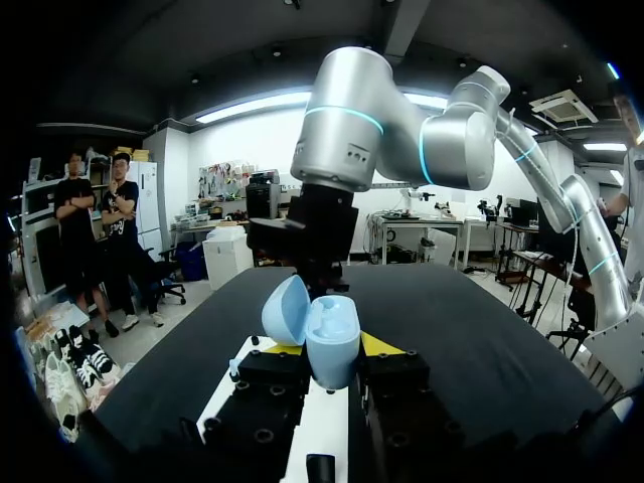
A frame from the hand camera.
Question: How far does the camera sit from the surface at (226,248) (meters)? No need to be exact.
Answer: From the viewpoint of this photo, the surface at (226,248) is 1.98 meters away.

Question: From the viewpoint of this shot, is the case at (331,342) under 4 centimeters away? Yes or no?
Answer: no

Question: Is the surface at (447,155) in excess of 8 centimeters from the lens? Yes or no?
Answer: yes

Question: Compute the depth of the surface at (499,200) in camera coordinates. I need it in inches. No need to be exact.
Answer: Measured from the camera, the surface at (499,200) is 91 inches away.

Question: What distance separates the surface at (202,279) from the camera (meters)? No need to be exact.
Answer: Relative to the camera, the surface at (202,279) sits at a depth of 2.56 meters.

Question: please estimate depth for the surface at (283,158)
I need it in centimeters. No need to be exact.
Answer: Seen from the camera, the surface at (283,158) lies at a depth of 290 centimeters.

